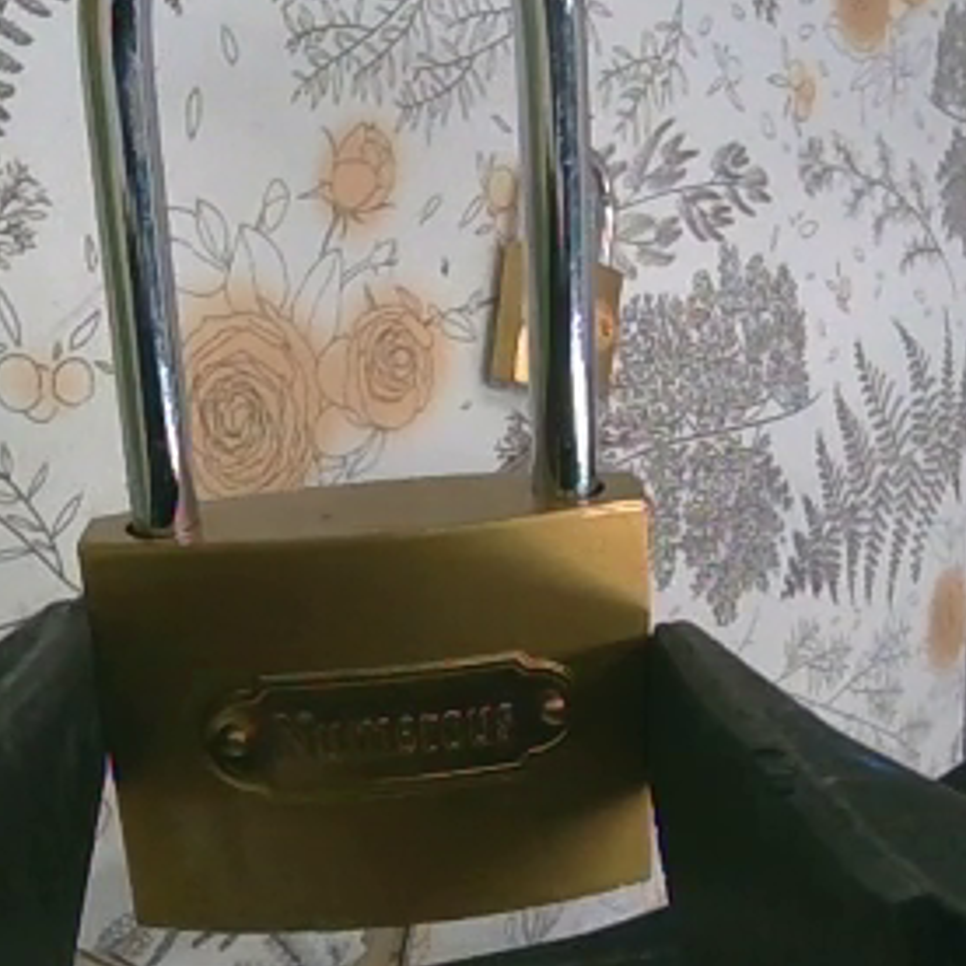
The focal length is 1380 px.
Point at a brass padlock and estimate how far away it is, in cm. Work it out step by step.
Position in the image: (372, 684)
Edges: (114, 339), (594, 334)
Apparent span = √((594 − 114)² + (339 − 334)²) = 480 px
Physical span ≈ 4.7 cm
Depth = focal length × physical span ÷ apparent span = 1380 × 4.7 ÷ 480 = 13.5 cm
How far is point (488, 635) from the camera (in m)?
0.14
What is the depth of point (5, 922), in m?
0.11
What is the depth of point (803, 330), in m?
0.41
